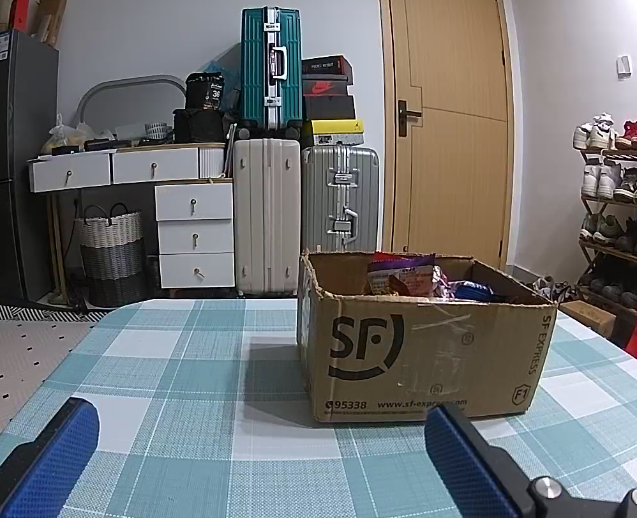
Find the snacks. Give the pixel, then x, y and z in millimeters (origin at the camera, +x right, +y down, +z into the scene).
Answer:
[403, 274], at (66, 12, 301)

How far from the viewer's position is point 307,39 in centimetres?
196.8

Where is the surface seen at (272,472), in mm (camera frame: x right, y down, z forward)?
(-27, 138, 228)

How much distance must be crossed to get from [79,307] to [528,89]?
294.1 centimetres

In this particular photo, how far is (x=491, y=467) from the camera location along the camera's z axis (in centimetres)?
7.3

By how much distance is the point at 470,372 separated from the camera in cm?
27.4

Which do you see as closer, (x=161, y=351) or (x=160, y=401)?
(x=160, y=401)

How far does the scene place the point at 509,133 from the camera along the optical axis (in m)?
2.312

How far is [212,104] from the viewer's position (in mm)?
1596

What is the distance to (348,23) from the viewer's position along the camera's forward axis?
6.517 feet

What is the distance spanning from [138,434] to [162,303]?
0.991 feet

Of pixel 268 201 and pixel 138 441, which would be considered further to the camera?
pixel 268 201

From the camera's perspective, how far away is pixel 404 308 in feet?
0.844

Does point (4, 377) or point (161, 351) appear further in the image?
point (4, 377)

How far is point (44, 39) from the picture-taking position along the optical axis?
5.125ft

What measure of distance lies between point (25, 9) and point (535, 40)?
3062mm

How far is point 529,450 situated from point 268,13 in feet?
5.997

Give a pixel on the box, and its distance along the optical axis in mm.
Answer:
(426, 361), 268 mm

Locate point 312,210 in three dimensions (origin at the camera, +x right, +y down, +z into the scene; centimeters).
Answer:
(-2.4, -21.2, 171.4)
